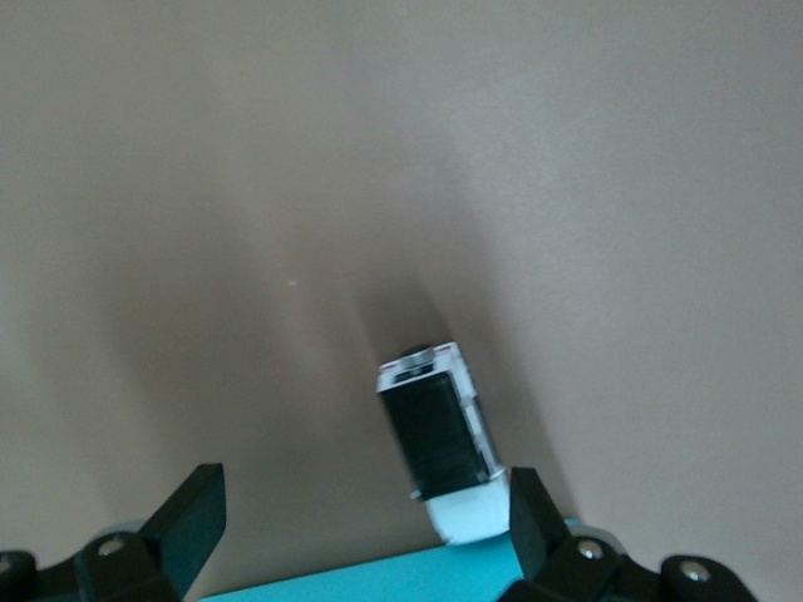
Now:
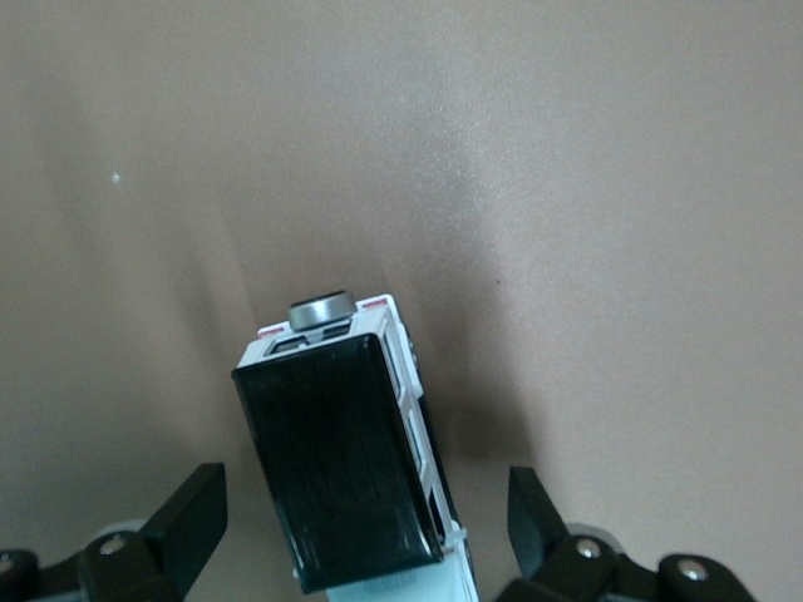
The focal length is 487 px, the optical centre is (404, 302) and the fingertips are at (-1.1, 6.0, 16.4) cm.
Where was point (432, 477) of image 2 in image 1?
[484, 436]
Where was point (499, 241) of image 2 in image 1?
[509, 292]
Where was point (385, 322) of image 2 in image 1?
[452, 362]
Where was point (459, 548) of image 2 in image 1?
[503, 475]
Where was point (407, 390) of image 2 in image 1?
[466, 395]
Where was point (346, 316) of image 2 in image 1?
[431, 359]
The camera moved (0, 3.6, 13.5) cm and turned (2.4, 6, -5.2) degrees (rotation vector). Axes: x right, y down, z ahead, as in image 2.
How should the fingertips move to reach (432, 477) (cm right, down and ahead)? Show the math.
In image 1: (484, 436)
Lens distortion: small, but there's too little parallax to triangulate reliably
Depth by eye ~ 15.4 cm
Right of the camera = (x - centre x) * depth / focal length = (432 - 404) * 15.4 / 487 = 0.9 cm
Down from the camera = (y - centre y) * depth / focal length = (477 - 302) * 15.4 / 487 = 5.5 cm
Offset = (right, down, depth) - fingertips = (0.9, 5.5, 15.4) - (-1.1, 6.0, 16.4) = (2.0, -0.5, -1.0) cm
Would the fingertips close on that exact spot? yes
